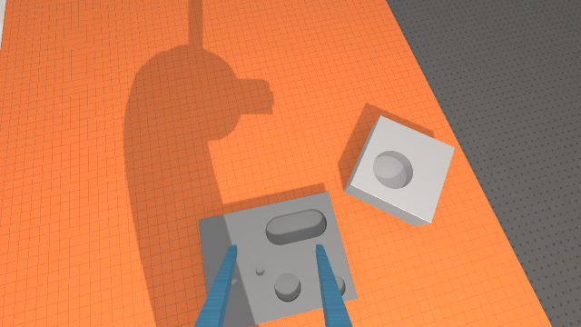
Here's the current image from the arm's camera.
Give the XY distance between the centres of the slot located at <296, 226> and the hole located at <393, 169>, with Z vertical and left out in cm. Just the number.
14.8
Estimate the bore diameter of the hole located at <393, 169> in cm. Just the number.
5.4
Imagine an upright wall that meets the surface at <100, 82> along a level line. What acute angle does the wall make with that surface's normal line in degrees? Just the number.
0
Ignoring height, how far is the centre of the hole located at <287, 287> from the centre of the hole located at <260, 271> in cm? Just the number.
3.9
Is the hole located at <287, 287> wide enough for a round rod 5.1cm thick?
no
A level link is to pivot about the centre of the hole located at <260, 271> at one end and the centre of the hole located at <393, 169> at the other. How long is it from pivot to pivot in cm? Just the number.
21.7
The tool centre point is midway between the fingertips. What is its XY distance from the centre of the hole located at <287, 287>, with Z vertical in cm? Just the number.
4.4
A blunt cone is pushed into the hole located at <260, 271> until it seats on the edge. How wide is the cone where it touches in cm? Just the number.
1.1
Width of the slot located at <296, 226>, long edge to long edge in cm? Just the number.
3.8
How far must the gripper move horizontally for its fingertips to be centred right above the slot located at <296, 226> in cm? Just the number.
3.5
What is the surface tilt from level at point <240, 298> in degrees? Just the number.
0
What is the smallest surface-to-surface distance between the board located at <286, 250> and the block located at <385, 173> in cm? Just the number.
2.5
